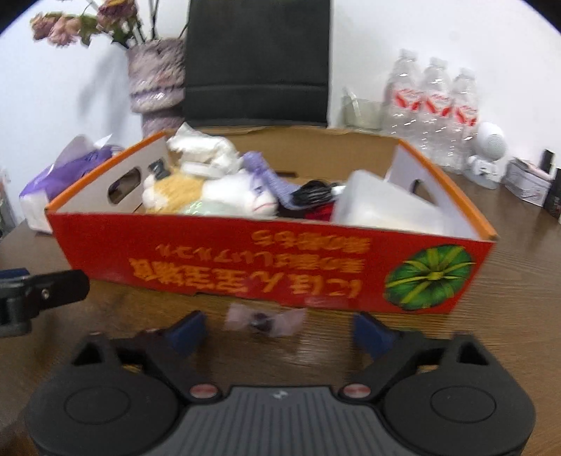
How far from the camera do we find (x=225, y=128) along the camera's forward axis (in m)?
0.305

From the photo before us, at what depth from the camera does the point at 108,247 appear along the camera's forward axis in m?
0.150

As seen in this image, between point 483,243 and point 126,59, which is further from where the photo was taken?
point 126,59

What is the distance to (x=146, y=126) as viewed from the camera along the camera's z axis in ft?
1.412

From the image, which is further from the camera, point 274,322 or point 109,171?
point 109,171

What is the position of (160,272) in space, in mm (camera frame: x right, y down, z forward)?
(-81, 13, 161)

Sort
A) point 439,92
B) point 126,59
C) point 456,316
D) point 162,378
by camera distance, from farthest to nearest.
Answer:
point 126,59, point 439,92, point 456,316, point 162,378

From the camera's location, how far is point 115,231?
0.139 meters

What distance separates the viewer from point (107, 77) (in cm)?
45.7

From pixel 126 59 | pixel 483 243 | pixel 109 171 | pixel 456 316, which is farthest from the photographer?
pixel 126 59

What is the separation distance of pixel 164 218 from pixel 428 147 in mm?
487

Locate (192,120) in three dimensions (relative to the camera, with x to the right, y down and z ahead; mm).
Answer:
(-158, -236, 402)

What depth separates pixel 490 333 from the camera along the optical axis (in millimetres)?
146

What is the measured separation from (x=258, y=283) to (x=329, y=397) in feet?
0.352

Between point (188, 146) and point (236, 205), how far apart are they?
7.4 cm

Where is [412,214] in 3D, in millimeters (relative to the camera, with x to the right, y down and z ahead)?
(85, -24, 152)

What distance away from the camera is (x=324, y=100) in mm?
348

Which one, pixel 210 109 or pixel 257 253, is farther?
pixel 210 109

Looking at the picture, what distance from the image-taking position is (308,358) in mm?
142

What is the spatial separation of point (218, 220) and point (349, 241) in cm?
6.6

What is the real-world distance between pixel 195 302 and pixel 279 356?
0.070 meters

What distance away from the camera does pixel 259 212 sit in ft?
0.669

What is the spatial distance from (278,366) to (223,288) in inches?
2.37
